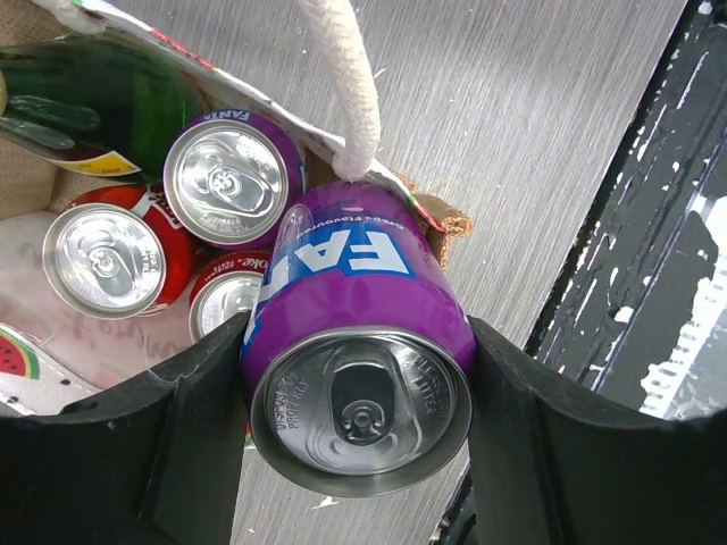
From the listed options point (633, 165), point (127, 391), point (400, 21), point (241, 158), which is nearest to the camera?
point (127, 391)

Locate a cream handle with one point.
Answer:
[341, 80]

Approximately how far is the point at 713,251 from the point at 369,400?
353 millimetres

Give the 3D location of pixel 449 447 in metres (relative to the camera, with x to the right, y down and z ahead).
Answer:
(0.022, 0.045, 0.116)

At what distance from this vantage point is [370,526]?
382 millimetres

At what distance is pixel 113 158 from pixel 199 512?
163 millimetres

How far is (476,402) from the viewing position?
0.381 ft

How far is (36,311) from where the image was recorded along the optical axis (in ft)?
0.707

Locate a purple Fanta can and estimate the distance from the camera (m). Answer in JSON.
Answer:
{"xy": [358, 341], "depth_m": 0.101}

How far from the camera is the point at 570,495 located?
0.067 metres

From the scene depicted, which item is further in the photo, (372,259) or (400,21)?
(400,21)

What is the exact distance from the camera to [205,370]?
0.313ft

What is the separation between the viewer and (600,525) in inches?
2.49

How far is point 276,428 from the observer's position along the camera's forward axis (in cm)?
10.9

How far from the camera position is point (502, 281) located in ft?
1.094

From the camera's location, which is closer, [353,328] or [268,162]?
[353,328]

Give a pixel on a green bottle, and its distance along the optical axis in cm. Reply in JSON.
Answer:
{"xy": [102, 108], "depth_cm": 18.2}

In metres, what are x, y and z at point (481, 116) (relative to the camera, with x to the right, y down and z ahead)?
(0.081, -0.109, 0.304)

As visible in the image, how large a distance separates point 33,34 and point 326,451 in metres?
0.183

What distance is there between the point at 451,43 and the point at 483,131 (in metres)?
0.061
